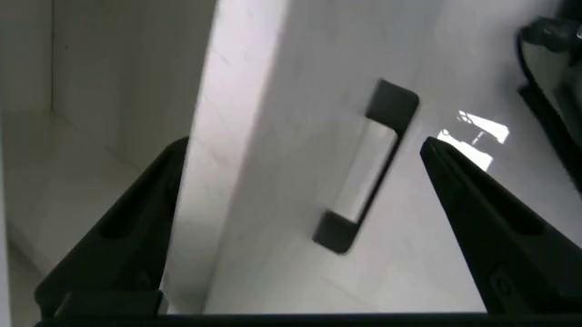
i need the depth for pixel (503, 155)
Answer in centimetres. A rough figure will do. Roughly 49 centimetres
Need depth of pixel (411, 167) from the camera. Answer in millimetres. Roughly 560 millimetres
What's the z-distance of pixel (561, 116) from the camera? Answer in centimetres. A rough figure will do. Roughly 35 centimetres
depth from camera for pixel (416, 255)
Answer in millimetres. Roughly 586 millimetres
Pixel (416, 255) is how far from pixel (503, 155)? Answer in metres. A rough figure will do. Roughly 0.24 metres
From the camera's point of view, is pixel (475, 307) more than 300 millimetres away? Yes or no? Yes
